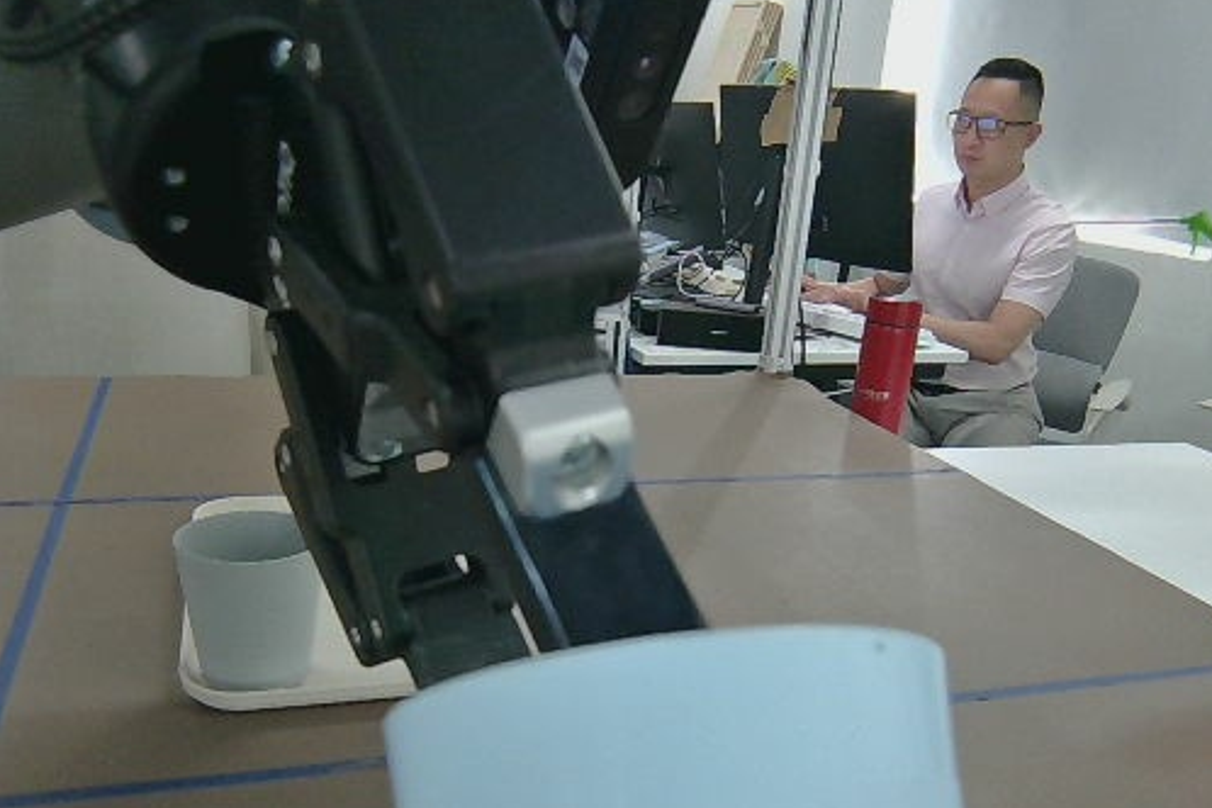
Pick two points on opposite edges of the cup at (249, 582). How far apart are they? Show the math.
Real size ≈ 10.0 cm
Edge pixels: (235, 512), (272, 688)
Apparent size = √((272 - 235)² + (688 - 512)²) = 180 px
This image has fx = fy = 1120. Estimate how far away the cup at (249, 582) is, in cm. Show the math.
Distance from the camera = focal length · real size / apparent size = 1120 · 10.0 / 180 = 62.2 cm
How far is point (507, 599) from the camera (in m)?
0.255
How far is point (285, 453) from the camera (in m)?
0.267
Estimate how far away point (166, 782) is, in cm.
52.8
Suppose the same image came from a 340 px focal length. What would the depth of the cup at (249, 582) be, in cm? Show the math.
Distance from the camera = focal length · real size / apparent size = 340 · 10.0 / 180 = 18.9 cm
